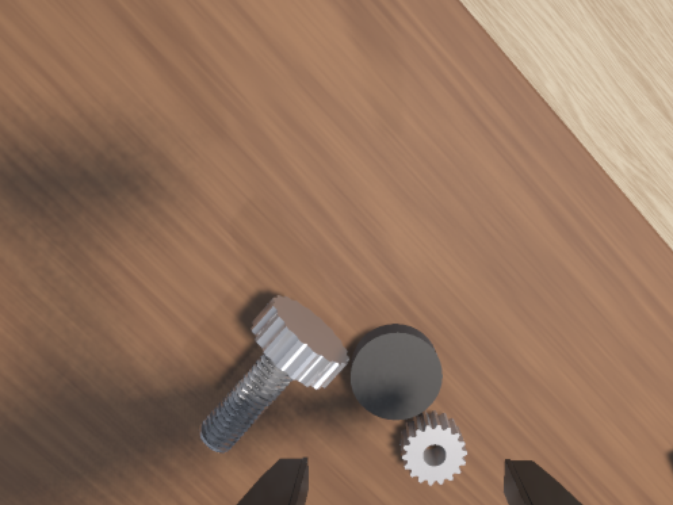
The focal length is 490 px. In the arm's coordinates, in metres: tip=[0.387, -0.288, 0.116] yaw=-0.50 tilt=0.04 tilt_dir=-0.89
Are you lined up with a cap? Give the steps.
Cap: pixel (396, 372)
Spot straight below the gripper: (392, 376)
Offset right in the image ≈ 0.002 m
Offset up in the image ≈ 0.002 m
Image right, in the arm's axes = (cos(yaw), sin(yaw)) = (cos(-0.50), sin(-0.50)) = (0.878, -0.479)
Image up, in the arm's axes = (-sin(yaw), cos(yaw)) = (0.479, 0.878)
Move = offset right · image right + offset up · image up = 0.002 · (0.878, -0.479) + 0.002 · (0.479, 0.878) = (0.003, 0.001) m
New position = tip + move = (0.387, -0.288) + (0.003, 0.001) = (0.390, -0.287) m
Length of the move = √(0.003² + 0.001²) = 0.003 m
Lined up (within 0.02 m)? 0.003 < 0.02, so yes
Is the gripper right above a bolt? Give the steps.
Bolt: pixel (293, 352)
Spot straight below the gripper: (392, 376)
Offset right in the image ≈ -0.046 m
Offset up in the image ≈ 0.025 m
Image right, in the arm's axes = (cos(yaw), sin(yaw)) = (cos(-0.50), sin(-0.50)) = (0.878, -0.479)
Image up, in the arm's axes = (-sin(yaw), cos(yaw)) = (0.479, 0.878)
Move = offset right · image right + offset up · image up = -0.046 · (0.878, -0.479) + 0.025 · (0.479, 0.878) = (-0.028, 0.044) m
New position = tip + move = (0.387, -0.288) + (-0.028, 0.044) = (0.359, -0.244) m
Length of the move = √((-0.028)² + 0.044²) = 0.052 m
Lined up (within 0.02 m)? 0.052 ≥ 0.02, so no
